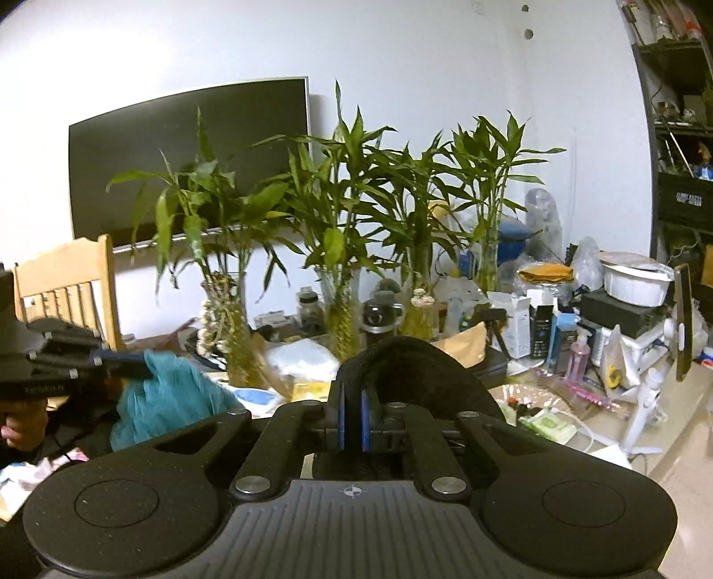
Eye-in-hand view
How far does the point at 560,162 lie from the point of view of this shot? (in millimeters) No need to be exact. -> 1238 millimetres
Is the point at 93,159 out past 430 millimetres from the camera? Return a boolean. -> True
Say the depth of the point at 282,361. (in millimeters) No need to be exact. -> 755 millimetres
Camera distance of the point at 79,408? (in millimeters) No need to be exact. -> 539 millimetres
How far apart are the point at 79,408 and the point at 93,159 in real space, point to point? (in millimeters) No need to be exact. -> 887 millimetres
